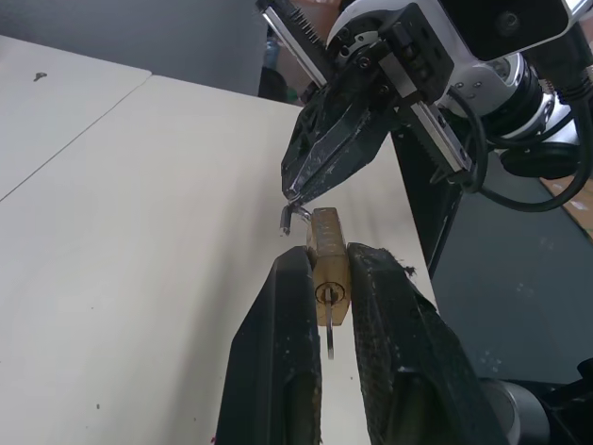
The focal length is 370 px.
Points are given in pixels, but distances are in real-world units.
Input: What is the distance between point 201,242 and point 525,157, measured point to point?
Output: Estimated: 271 millimeters.
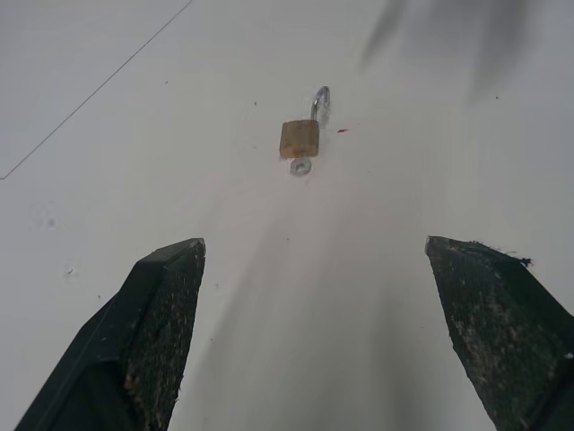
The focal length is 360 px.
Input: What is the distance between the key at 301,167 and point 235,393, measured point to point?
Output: Estimated: 126 millimeters.
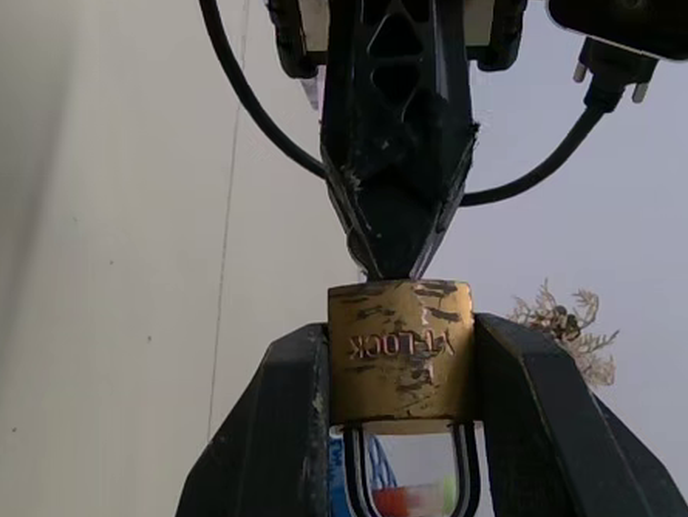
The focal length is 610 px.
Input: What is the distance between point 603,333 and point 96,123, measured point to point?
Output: Estimated: 671 millimeters.
